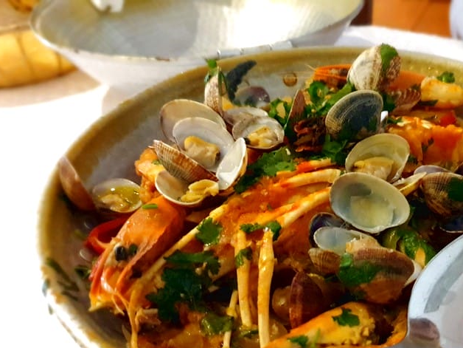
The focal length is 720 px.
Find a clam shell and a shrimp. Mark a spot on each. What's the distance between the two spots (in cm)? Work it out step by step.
Clam shell: pixel (368, 202), depth ≈ 31.7 cm
Shrimp: pixel (133, 253), depth ≈ 30.7 cm
Difference across the image ≈ 10.3 cm
Depth difference = 31.7 - 30.7 = 1.0 cm
Distance = sqrt(difference across the image^2 + depth difference^2) = sqrt(10.3^2 + 1.0^2) = 10.3 cm
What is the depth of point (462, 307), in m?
0.287
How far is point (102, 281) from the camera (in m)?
0.297
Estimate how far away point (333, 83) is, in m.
0.383
